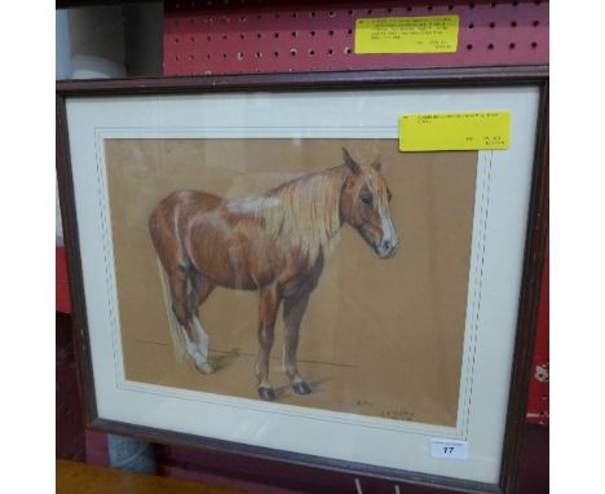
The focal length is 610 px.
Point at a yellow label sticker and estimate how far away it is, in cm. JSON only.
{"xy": [455, 131], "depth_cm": 57.3}
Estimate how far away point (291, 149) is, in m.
0.614
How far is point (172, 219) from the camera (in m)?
0.665
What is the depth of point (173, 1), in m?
0.665
